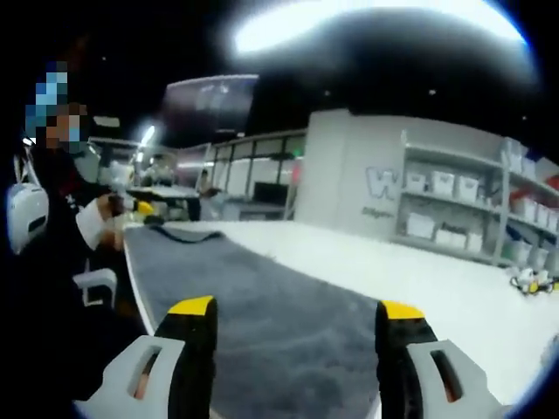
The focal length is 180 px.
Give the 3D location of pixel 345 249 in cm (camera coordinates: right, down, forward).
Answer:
(22.7, 13.2, 73.8)

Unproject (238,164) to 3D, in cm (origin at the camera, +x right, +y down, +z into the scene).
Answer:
(-153.7, -157.5, 522.7)

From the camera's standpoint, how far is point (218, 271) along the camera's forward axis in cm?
35.3

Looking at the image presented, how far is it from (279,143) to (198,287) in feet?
15.08

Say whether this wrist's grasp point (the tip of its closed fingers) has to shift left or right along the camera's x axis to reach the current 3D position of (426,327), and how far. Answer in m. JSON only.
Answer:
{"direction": "right", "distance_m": 0.055}

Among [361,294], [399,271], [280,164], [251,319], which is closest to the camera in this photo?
[251,319]

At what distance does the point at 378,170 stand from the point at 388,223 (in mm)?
846

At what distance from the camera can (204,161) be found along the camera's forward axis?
766 millimetres

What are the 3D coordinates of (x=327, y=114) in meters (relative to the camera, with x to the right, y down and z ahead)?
(0.673, -1.853, 2.940)

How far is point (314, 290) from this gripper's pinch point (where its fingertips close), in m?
0.23

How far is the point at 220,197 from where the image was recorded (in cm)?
270.9

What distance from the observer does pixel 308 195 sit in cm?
312.8

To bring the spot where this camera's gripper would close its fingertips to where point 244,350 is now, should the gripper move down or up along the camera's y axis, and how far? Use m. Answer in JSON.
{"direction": "down", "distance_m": 0.090}

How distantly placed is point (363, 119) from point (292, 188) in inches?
70.84

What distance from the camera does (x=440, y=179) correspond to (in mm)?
1569

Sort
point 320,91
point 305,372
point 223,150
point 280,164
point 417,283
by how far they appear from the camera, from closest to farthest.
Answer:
point 305,372
point 417,283
point 320,91
point 280,164
point 223,150

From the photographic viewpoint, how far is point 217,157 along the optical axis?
581.7cm

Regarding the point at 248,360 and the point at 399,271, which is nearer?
the point at 248,360

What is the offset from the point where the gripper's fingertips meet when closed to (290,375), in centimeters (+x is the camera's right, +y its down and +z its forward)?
(-1.1, 10.1, 0.6)

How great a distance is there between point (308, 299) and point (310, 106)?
12.322 feet

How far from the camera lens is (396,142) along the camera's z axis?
245.1 centimetres

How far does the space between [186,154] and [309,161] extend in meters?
2.51

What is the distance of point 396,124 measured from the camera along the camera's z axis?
2440 millimetres

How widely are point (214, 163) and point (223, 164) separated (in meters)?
0.54

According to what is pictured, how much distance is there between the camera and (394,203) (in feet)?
8.16

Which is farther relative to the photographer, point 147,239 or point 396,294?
point 147,239

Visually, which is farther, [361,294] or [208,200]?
[208,200]
